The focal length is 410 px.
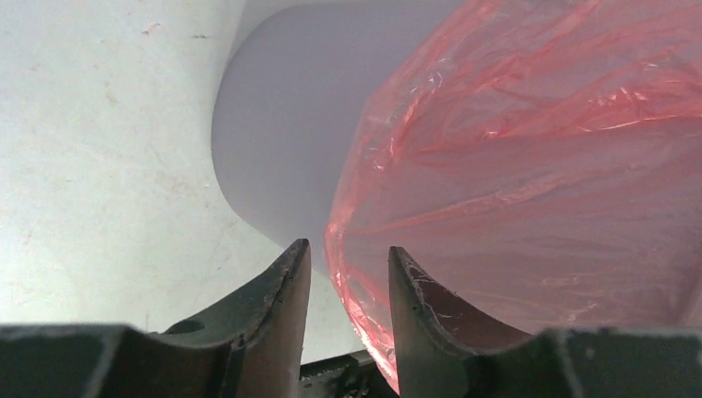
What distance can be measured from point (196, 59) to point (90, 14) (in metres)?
0.061

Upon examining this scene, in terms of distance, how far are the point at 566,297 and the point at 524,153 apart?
0.053m

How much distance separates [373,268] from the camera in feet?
0.555

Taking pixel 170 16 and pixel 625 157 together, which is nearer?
pixel 625 157

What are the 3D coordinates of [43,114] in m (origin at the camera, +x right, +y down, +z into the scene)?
(-0.151, -0.041, 0.198)

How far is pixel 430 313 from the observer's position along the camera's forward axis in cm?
8.4

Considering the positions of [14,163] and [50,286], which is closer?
[14,163]

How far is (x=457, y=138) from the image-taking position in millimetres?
153

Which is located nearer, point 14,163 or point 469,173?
point 469,173

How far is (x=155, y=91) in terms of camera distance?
0.780 ft

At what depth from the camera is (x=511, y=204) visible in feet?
0.480

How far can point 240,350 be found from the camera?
0.060 meters

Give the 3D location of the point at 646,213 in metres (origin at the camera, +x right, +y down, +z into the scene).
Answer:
(0.097, 0.005, 0.131)

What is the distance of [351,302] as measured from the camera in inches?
6.86

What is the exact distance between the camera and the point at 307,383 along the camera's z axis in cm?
49.2

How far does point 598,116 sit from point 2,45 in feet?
0.799

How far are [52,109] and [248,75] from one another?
0.355 ft

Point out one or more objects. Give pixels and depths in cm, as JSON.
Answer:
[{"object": "trash bin", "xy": [282, 120], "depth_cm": 24.1}]
